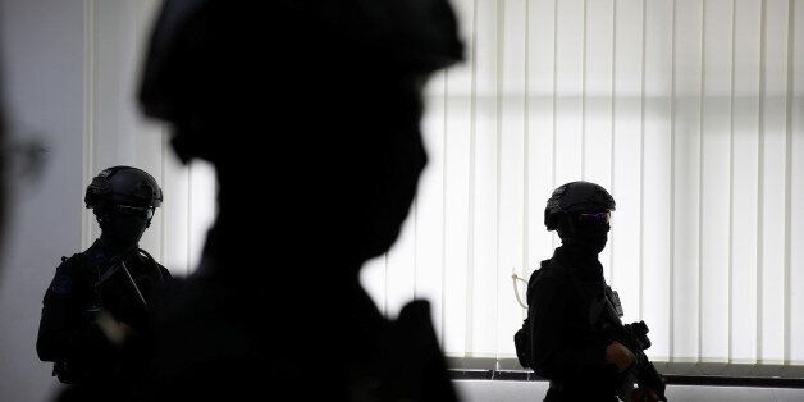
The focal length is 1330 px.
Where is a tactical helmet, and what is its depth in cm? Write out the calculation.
Position in the image: (123, 188)
Endpoints: (87, 188), (160, 188)
Size in the image = 160 - 87 = 73 px
Actual size ≈ 25.0 cm
Depth = focal length · actual size / size in the image = 1330 · 25.0 / 73 = 455.5 cm
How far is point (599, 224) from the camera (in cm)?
600.7
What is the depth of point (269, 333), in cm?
295.8
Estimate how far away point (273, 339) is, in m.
2.95
